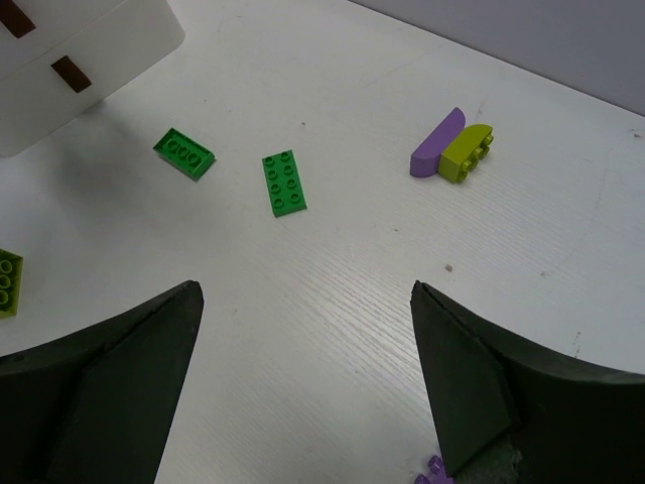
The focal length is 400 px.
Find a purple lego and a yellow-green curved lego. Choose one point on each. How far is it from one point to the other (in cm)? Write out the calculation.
Purple lego: at (424, 163), depth ≈ 34.2 cm
Yellow-green curved lego: at (460, 158), depth ≈ 33.0 cm
Gap in the image plane ≈ 2.6 cm
Depth gap = 34.2 - 33.0 = 1.2 cm
Straight-line distance = √(gap in the image plane² + depth gap²) = √(2.6² + 1.2²) = 2.9 cm
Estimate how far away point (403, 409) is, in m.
0.30
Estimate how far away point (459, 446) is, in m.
0.10
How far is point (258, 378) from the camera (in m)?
0.32
